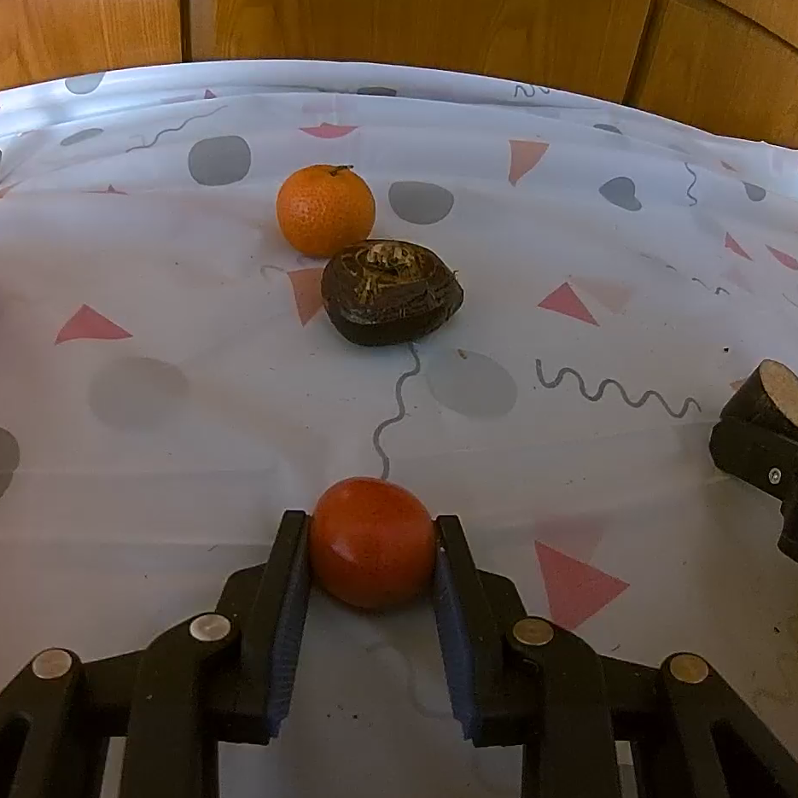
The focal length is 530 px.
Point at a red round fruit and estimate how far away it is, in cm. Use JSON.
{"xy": [373, 542], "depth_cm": 10.4}
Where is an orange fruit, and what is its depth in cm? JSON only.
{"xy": [326, 206], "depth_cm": 18.6}
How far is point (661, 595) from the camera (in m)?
0.118
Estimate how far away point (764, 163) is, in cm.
38.1
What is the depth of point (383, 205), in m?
0.232
